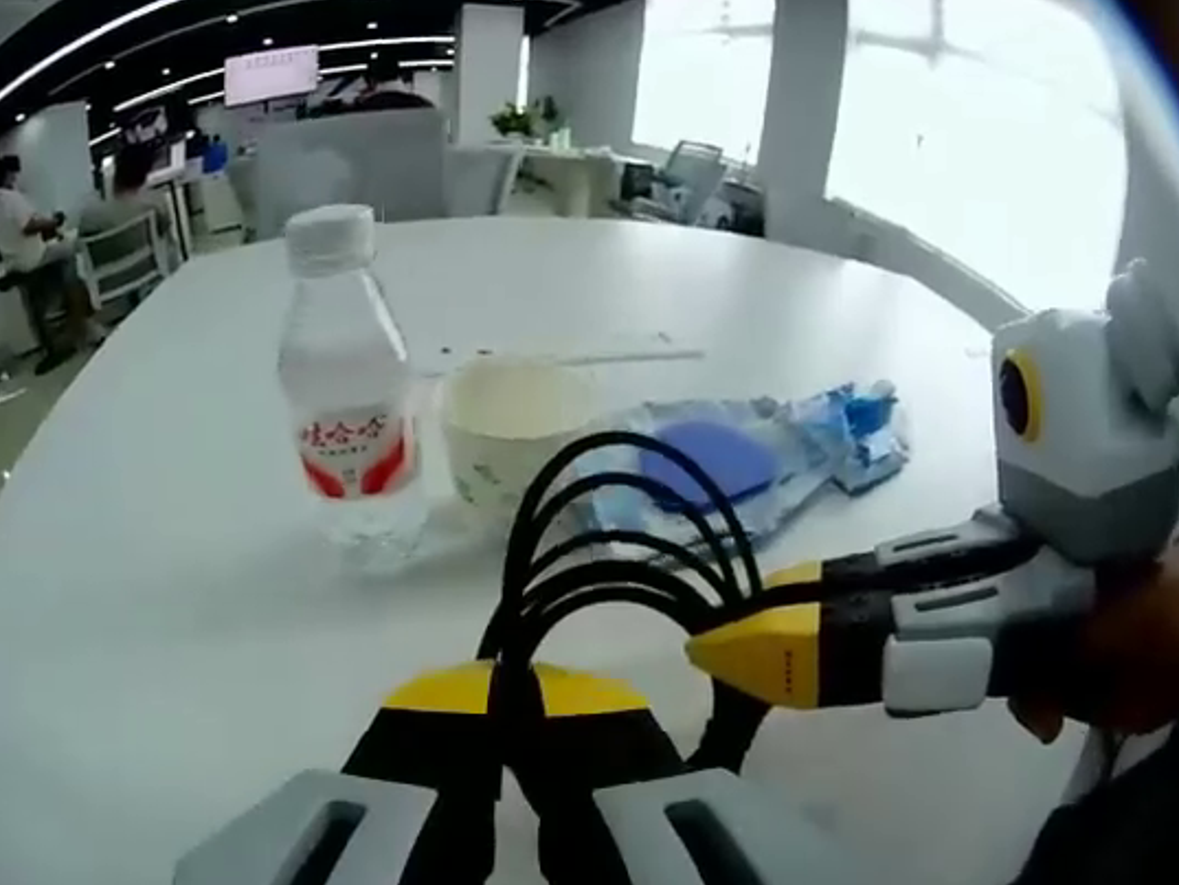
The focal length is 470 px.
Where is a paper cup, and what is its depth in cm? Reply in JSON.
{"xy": [510, 409], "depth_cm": 24.3}
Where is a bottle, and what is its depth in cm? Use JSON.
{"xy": [345, 370], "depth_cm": 16.6}
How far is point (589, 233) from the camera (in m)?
0.700
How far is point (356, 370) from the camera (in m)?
0.168
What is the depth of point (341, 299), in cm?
15.7
